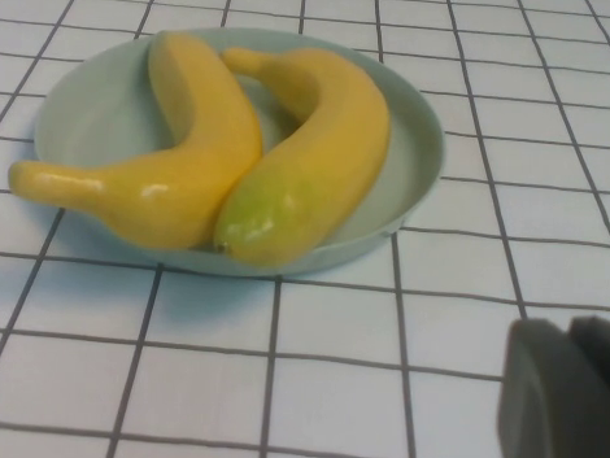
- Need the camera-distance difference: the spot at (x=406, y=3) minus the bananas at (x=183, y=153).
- approximately 244 mm
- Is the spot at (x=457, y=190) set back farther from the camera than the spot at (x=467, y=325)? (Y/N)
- Y
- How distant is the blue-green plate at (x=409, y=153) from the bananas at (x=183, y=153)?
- approximately 135 mm
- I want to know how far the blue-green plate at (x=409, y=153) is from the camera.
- approximately 401 mm
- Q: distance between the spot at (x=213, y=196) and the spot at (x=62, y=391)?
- approximately 89 mm
